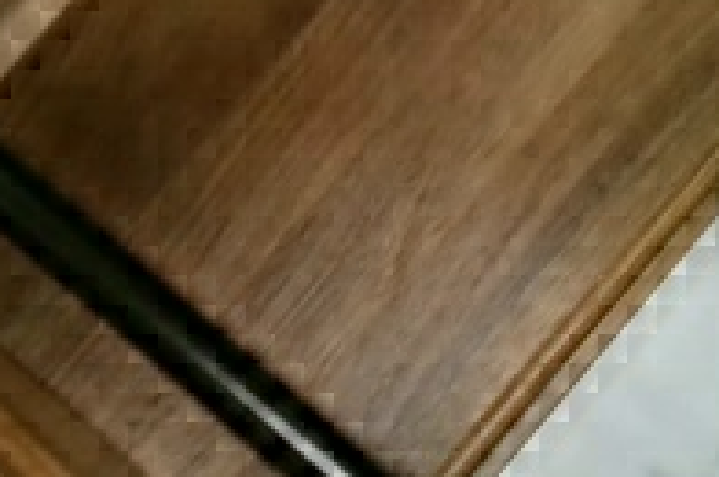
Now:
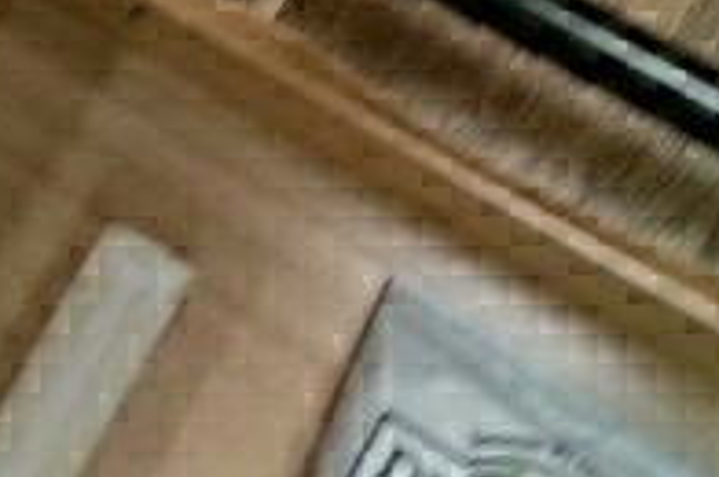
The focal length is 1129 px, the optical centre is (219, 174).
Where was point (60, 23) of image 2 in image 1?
out of view
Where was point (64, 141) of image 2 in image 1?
out of view
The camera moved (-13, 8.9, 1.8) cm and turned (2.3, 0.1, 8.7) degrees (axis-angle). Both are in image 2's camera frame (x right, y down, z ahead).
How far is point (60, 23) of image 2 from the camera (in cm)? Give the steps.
In image 1: out of view, so can't triangulate
Estimated depth ≈ 38.6 cm
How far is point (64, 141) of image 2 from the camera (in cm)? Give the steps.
In image 1: out of view, so can't triangulate
Estimated depth ≈ 37.9 cm
